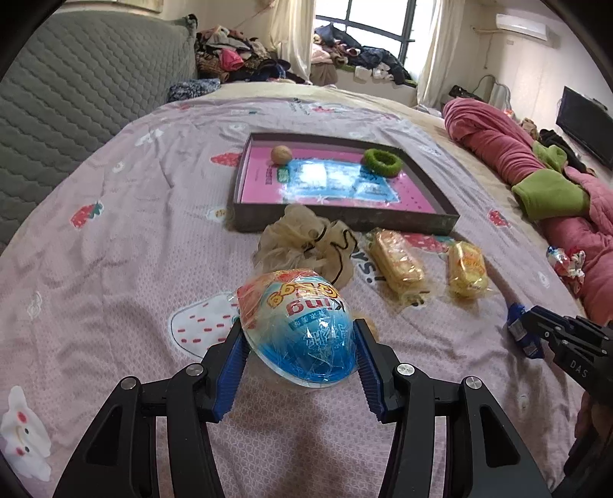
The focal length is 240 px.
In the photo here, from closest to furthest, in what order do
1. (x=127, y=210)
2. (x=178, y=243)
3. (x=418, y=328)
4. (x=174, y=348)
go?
(x=174, y=348) → (x=418, y=328) → (x=178, y=243) → (x=127, y=210)

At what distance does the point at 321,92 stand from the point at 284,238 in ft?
4.160

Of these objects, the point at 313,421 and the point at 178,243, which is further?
the point at 178,243

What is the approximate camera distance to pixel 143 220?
0.769ft

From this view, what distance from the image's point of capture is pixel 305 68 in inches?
69.96

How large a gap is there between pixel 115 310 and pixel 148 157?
332mm

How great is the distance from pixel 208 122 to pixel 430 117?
140.7 centimetres

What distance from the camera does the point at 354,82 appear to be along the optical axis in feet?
6.932

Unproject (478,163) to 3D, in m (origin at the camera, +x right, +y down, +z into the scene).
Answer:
(0.638, -0.361, 0.629)

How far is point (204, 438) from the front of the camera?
0.048 meters

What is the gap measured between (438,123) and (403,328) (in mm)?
1436

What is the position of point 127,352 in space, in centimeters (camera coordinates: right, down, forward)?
(-13.4, 6.9, 13.5)

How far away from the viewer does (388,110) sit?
969mm

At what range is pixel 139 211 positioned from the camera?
9.58 inches

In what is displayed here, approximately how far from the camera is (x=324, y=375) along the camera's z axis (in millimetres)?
84

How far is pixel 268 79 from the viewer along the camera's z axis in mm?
1370

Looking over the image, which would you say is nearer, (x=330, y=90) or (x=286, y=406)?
(x=286, y=406)

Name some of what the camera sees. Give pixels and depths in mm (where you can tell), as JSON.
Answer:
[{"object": "shallow box tray", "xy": [346, 217]}, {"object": "green ring", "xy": [383, 162]}, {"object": "walnut", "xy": [282, 154], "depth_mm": 341}, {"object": "beige pouch", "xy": [307, 241], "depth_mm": 198}, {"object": "grey quilted headboard", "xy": [77, 88]}, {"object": "window", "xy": [378, 33]}]
